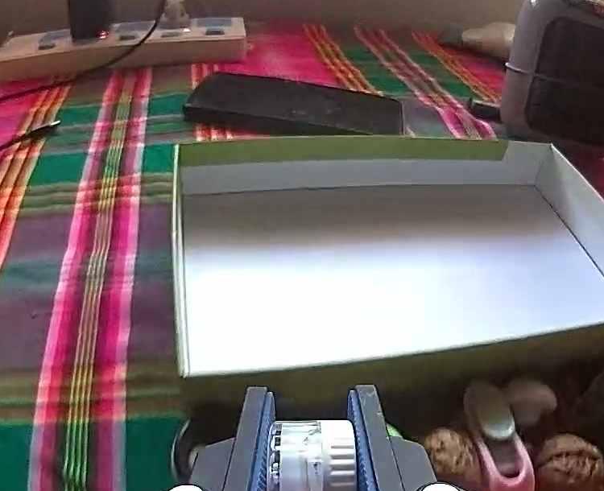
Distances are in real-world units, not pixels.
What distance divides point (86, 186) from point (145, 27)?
0.251 m

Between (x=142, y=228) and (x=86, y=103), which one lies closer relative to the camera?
(x=142, y=228)

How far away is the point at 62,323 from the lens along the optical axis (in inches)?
8.12

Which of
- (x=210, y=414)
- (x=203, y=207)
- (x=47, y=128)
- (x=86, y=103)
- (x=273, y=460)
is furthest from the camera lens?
(x=86, y=103)

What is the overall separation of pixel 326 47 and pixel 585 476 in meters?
0.477

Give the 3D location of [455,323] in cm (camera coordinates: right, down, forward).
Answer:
(7.2, 3.6, 22.4)

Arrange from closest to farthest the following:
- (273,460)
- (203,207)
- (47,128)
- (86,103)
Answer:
(273,460) < (203,207) < (47,128) < (86,103)

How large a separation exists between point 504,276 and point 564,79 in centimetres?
19.3

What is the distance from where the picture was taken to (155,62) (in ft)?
1.419

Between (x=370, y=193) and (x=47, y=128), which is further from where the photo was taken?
(x=47, y=128)

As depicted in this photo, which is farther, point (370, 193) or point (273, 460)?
point (370, 193)

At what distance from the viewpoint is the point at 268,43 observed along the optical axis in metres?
0.504

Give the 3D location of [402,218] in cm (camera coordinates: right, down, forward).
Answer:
(5.7, -1.6, 28.0)

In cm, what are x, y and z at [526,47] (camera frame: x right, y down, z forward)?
(17.2, -15.5, 33.6)

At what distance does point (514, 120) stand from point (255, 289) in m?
0.271

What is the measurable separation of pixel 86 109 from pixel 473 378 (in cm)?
34.2

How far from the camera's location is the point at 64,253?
9.43 inches

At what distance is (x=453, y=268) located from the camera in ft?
0.830

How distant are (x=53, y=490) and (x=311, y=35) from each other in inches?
20.44

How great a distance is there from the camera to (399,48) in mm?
539

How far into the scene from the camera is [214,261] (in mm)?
241

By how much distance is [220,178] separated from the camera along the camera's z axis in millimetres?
274

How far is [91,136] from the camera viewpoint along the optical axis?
32.9 cm
